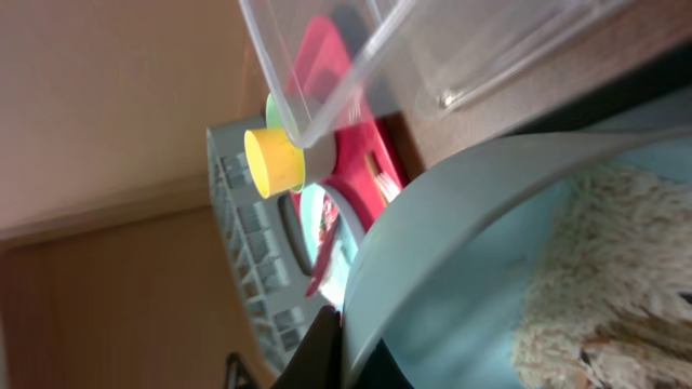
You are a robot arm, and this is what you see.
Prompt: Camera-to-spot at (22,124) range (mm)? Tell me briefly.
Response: Looks like 601 mm.

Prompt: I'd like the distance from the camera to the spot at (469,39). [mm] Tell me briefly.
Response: Roughly 196 mm from the viewpoint.

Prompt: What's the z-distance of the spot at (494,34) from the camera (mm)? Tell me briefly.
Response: 182 mm or so.

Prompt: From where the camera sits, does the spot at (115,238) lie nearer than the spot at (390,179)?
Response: no

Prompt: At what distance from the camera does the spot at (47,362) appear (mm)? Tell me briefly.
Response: About 918 mm from the camera.

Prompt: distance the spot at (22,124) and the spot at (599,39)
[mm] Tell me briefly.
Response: Estimated: 805 mm.

